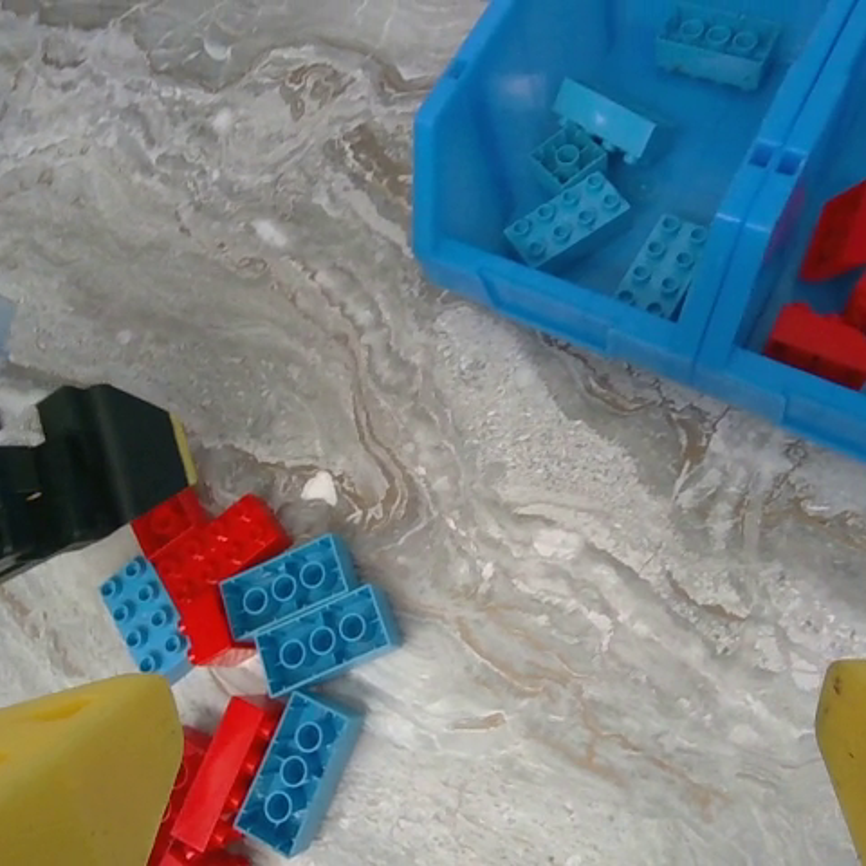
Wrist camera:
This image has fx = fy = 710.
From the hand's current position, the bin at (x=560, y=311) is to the right.
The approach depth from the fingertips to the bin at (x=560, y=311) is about 26 cm.
